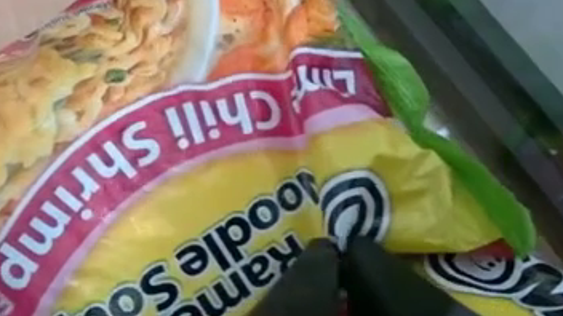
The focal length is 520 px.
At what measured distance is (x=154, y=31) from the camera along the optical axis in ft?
0.362

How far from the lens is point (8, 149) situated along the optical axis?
0.105 m

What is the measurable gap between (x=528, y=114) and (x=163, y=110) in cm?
9.2

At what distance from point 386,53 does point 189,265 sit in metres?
0.063

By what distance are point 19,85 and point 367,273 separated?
0.081 meters

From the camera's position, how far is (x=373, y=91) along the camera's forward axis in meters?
0.111

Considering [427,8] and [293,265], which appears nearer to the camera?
[293,265]

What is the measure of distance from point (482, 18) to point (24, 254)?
125 millimetres

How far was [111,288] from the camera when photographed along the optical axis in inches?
3.74

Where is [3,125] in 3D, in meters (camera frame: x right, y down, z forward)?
(-0.057, -0.007, 0.106)

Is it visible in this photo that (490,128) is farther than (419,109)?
Yes

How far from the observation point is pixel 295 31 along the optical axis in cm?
11.1

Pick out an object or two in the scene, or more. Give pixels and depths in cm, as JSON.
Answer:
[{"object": "shrimp packet", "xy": [171, 182], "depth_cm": 10.0}]

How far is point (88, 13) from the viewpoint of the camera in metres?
0.117

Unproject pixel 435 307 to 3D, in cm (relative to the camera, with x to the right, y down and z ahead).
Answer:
(2.2, 2.1, 7.2)

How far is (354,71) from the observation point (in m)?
0.110

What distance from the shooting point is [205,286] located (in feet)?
0.317

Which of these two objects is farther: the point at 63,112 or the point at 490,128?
the point at 490,128
